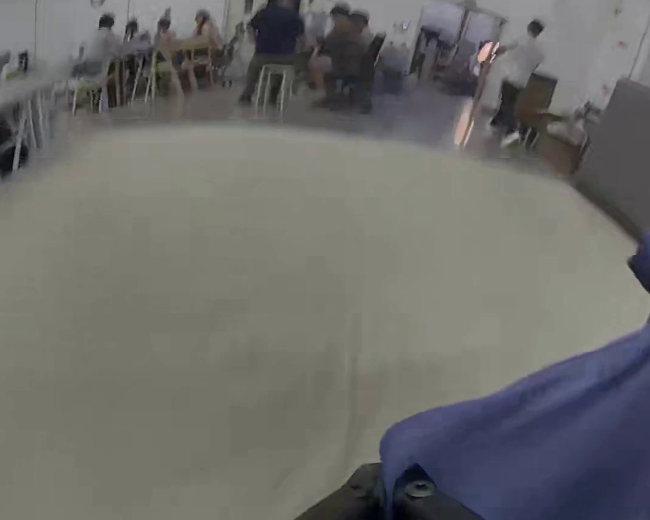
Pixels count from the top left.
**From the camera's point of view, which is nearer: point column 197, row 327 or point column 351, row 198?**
point column 197, row 327

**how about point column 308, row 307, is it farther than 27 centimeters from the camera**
yep

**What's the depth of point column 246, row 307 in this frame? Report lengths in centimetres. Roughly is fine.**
44 centimeters

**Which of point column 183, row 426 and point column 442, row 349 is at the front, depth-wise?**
point column 183, row 426

